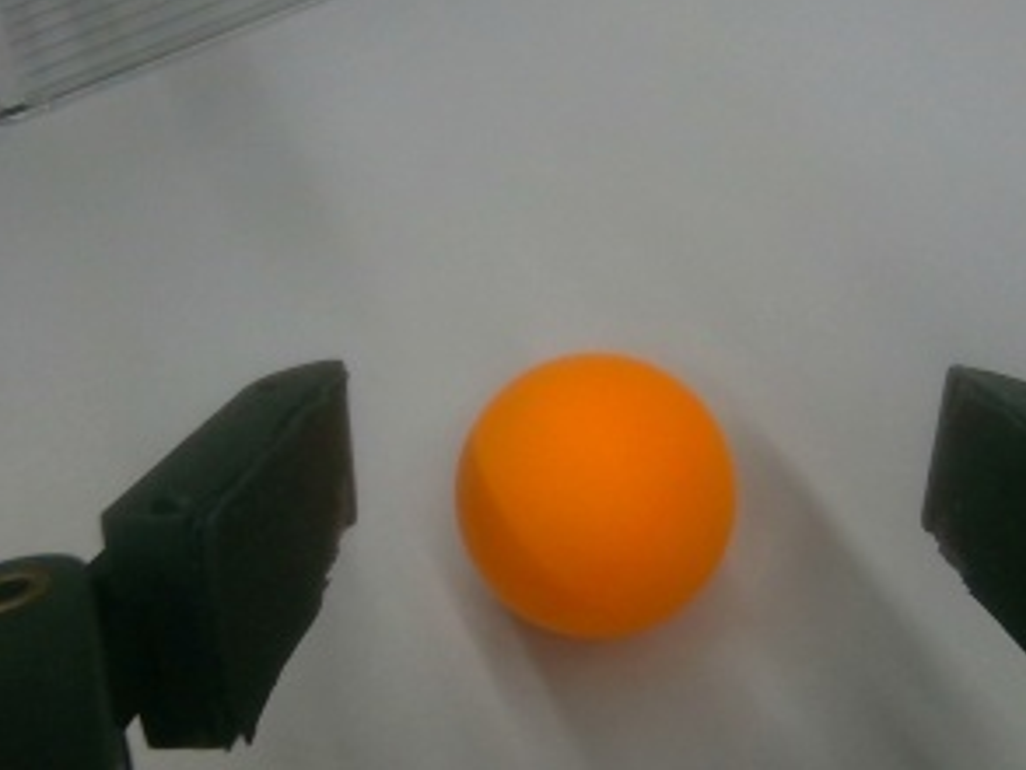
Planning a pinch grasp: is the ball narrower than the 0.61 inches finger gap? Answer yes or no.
No.

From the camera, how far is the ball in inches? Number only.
4

